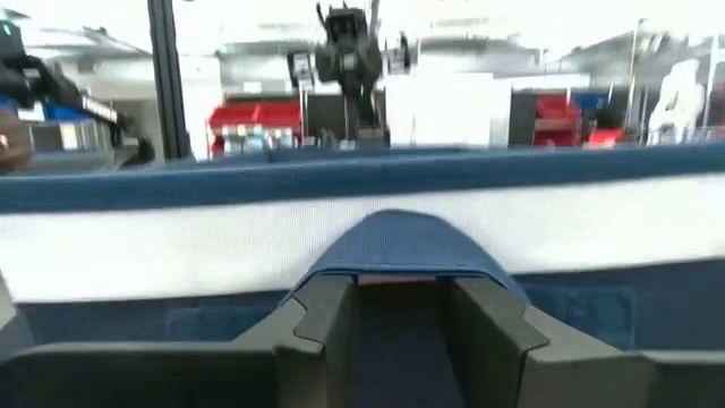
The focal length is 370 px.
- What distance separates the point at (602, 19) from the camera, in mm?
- 3749 mm
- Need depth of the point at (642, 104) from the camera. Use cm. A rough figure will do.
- 335 cm
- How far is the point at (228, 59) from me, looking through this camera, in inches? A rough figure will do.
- 141 in
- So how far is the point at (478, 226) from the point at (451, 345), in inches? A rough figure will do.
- 2 in
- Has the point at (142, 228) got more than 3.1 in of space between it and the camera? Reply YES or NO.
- YES
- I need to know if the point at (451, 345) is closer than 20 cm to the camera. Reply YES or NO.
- YES
